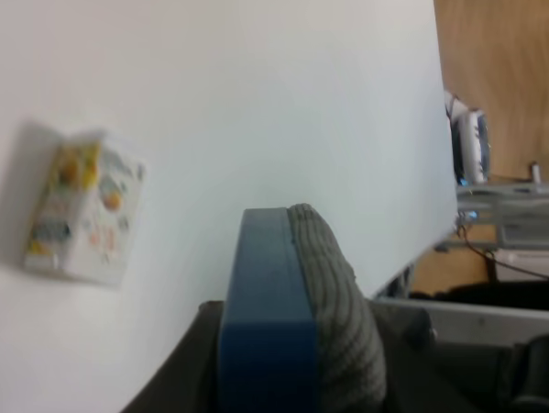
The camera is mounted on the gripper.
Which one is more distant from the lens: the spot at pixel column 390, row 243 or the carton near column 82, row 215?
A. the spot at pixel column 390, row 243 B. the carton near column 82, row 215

A

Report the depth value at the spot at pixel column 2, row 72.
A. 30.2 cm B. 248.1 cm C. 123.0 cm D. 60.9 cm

A

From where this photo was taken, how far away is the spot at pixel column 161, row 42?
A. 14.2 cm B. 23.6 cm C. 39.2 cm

C

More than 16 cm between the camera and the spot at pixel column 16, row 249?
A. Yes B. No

A

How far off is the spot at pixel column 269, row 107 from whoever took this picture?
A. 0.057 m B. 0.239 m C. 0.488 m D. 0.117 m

C

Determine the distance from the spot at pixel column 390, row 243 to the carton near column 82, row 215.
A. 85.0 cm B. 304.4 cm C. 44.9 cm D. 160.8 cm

C

